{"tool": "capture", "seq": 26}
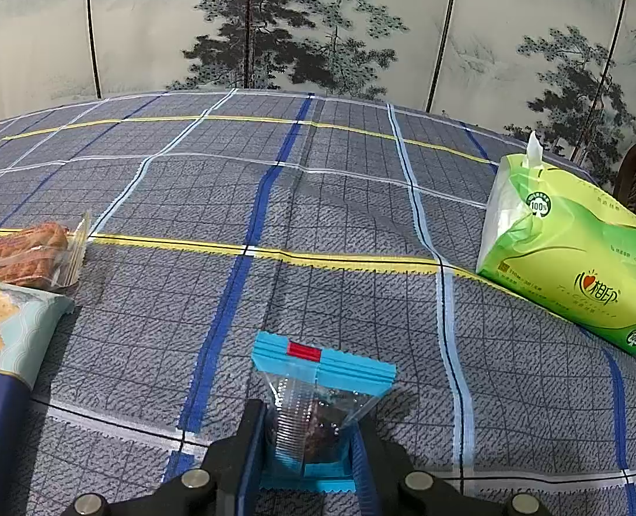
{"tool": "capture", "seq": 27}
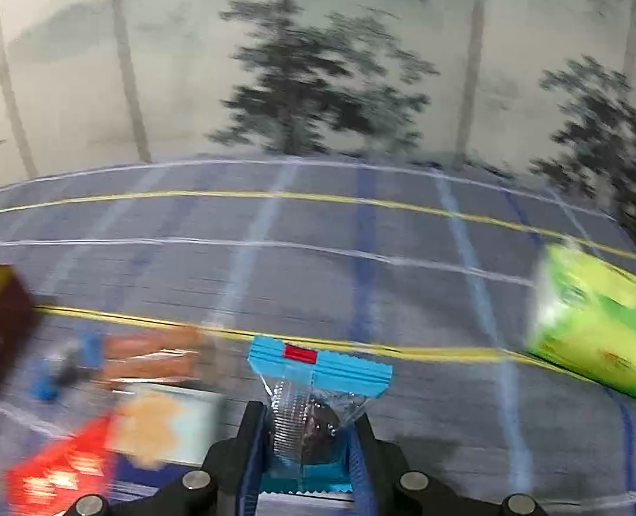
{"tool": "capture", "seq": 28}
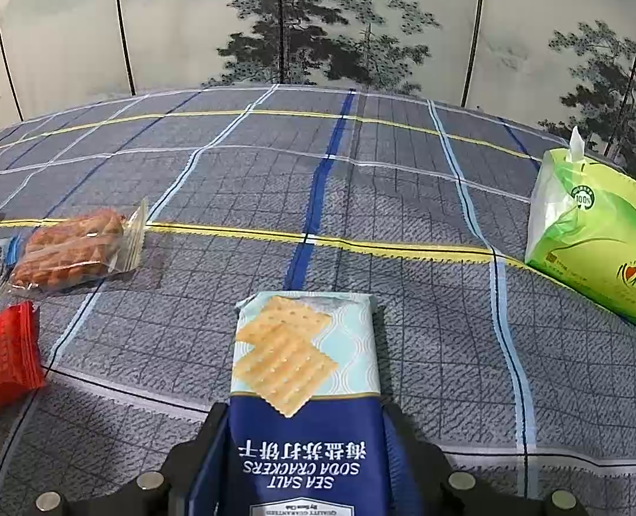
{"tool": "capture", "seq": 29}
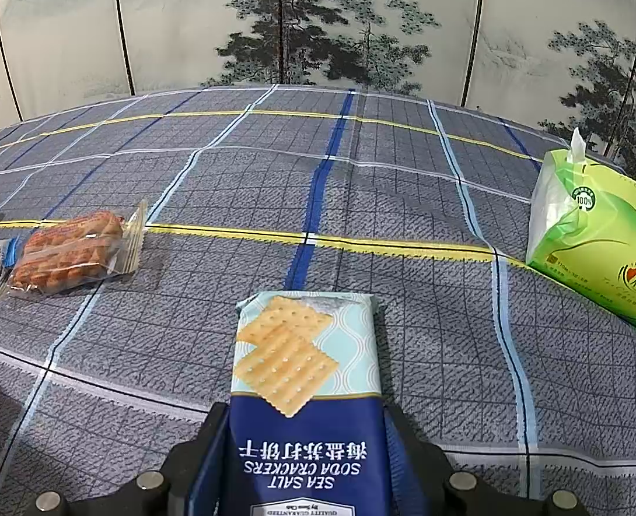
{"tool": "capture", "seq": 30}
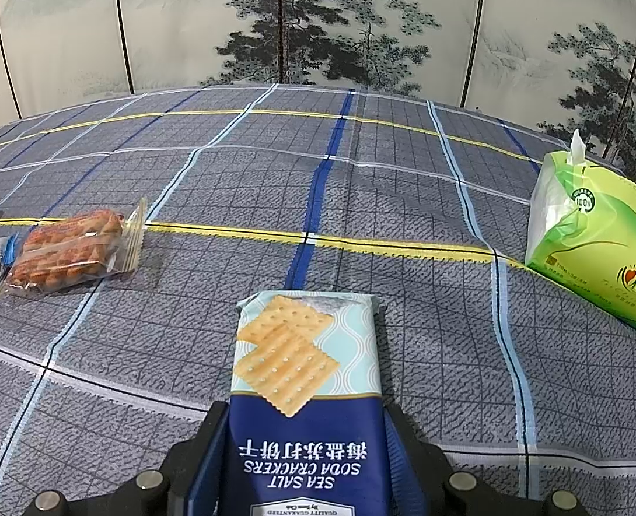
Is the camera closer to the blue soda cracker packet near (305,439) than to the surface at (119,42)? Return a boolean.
True
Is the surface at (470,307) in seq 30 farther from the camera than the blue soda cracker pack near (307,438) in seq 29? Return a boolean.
True
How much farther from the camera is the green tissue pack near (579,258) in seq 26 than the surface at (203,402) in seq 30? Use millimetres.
34 mm
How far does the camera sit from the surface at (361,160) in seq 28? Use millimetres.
276 mm
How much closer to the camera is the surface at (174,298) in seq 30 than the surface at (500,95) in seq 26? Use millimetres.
683 mm
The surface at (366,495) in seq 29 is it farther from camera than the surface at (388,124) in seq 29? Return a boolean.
False
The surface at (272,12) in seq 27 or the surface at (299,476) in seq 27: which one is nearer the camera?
The surface at (299,476) in seq 27
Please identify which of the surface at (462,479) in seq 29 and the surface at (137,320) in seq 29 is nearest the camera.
The surface at (462,479) in seq 29
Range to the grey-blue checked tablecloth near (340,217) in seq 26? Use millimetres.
221 mm
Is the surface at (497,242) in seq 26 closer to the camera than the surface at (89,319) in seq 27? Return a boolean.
True
